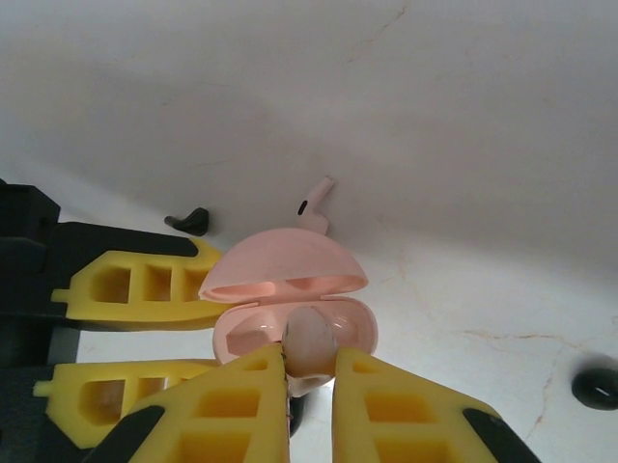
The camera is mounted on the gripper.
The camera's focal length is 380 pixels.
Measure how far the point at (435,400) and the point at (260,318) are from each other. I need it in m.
Roughly 0.058 m in a straight line.
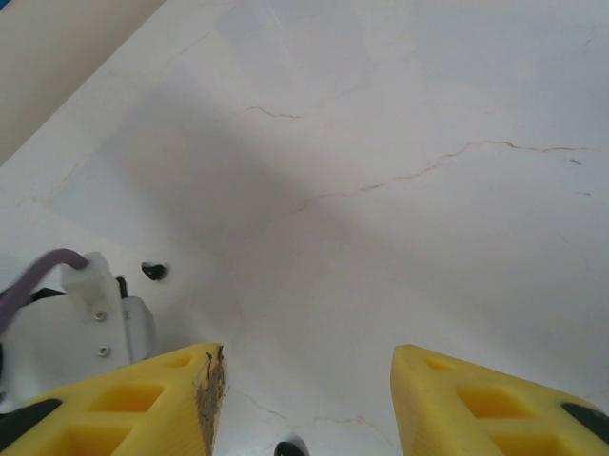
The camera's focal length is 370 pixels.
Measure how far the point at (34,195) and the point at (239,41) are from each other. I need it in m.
Roughly 0.360 m in a straight line.
